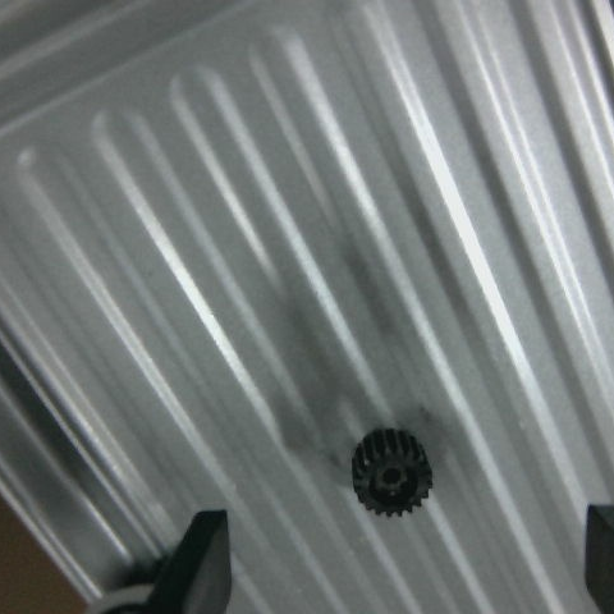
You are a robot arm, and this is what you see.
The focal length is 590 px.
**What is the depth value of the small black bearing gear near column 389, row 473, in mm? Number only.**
166

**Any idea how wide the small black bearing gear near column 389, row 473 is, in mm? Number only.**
22

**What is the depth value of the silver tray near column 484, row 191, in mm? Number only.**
152

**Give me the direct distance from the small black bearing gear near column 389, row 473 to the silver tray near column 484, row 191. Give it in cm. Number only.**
8.1

